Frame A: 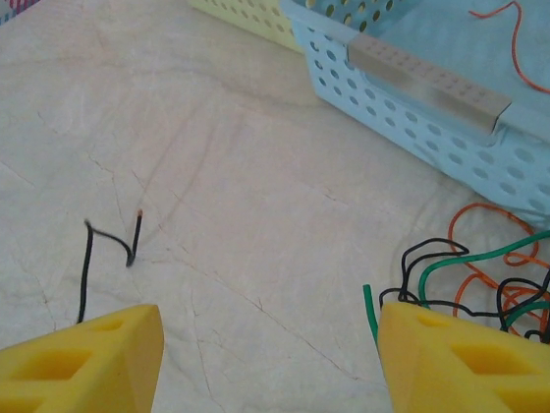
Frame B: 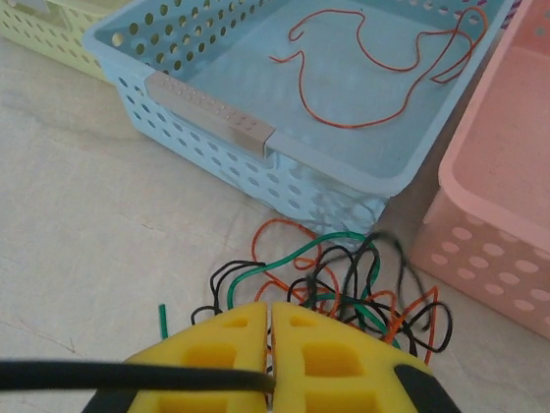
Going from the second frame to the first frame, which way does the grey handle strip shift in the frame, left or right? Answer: Right
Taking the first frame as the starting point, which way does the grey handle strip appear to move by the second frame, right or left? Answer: Left
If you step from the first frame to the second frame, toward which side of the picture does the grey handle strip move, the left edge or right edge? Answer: Left edge
